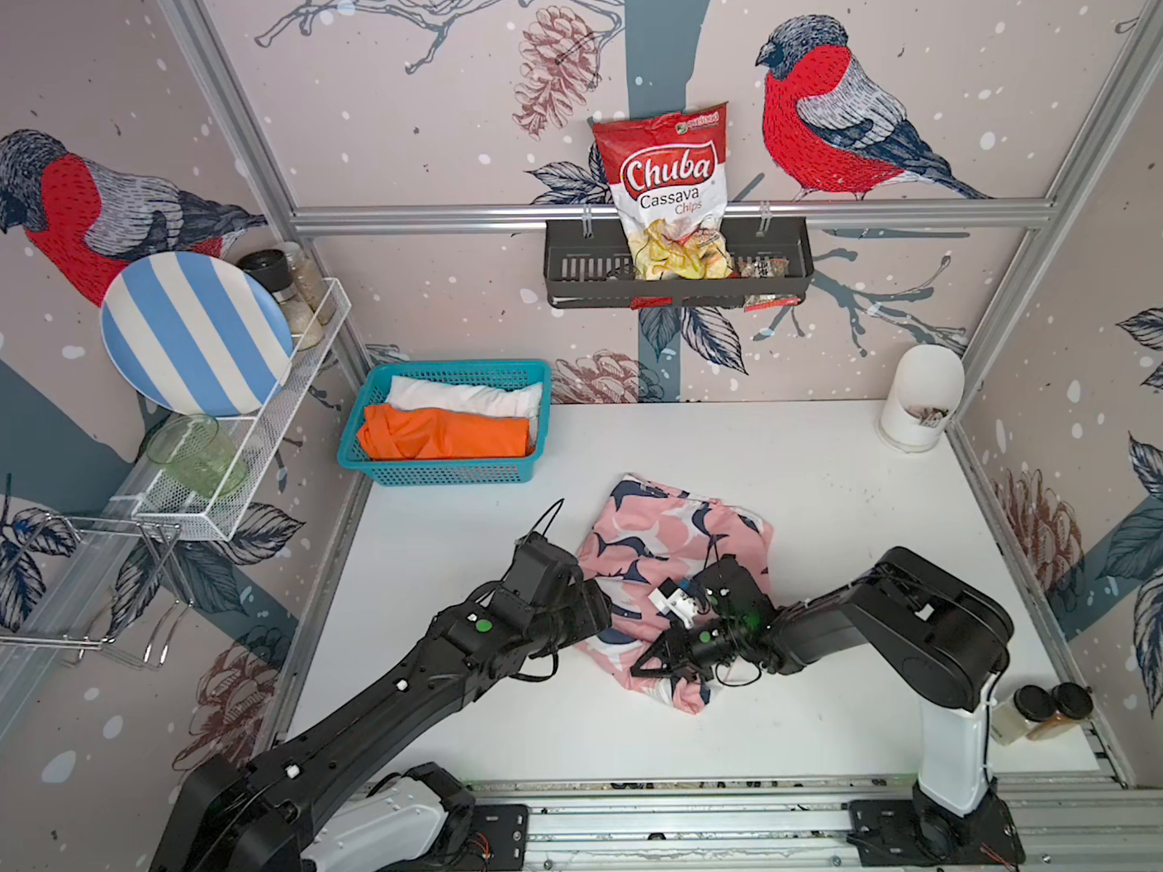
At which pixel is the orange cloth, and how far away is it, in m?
(385, 431), 1.081 m
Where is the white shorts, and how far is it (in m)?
(524, 404), 1.139 m
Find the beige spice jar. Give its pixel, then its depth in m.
(308, 280), 0.865 m
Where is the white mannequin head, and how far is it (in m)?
(929, 377), 1.121 m
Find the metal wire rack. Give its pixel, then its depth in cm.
(128, 595), 68.2 cm
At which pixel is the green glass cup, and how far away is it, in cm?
(192, 447), 72.0 cm
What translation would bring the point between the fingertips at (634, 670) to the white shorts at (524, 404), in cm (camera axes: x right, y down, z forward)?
-21.1, -41.1, 26.4
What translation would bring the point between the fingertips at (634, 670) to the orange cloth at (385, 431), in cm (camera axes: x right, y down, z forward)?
-45.0, -35.7, 20.7
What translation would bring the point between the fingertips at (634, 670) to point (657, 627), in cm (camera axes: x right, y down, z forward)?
3.4, -5.1, 4.4
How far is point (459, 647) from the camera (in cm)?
56.0
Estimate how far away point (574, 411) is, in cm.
124.7
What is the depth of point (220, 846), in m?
0.403
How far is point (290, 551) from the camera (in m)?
0.979
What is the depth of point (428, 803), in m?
0.624
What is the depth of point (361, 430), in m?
1.076
